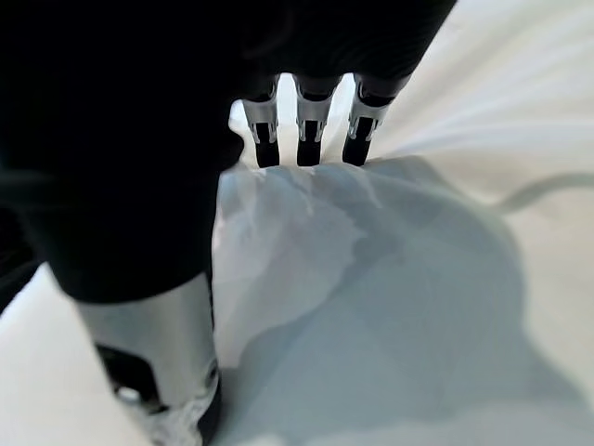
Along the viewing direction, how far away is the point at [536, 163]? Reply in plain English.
Depth: 12.9 cm.

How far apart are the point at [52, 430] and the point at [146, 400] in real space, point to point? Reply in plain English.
They're about 7.6 cm apart.

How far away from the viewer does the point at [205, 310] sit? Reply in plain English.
Roughly 6.9 cm.

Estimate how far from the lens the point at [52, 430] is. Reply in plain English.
Depth: 10.5 cm.

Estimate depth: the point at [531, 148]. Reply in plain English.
13.4 cm from the camera.

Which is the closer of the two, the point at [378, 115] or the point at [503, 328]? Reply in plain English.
The nearer one is the point at [503, 328].

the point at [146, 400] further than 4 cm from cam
yes

